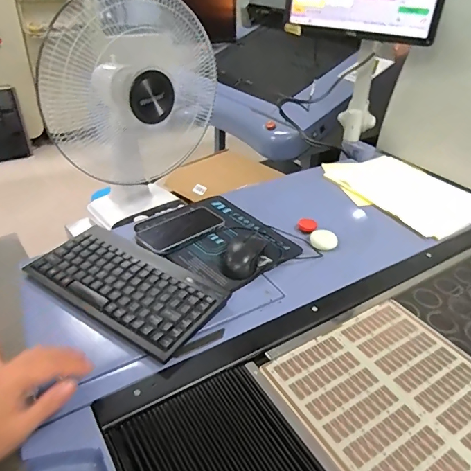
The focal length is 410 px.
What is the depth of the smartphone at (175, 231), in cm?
75.3
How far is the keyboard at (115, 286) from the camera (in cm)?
61.3
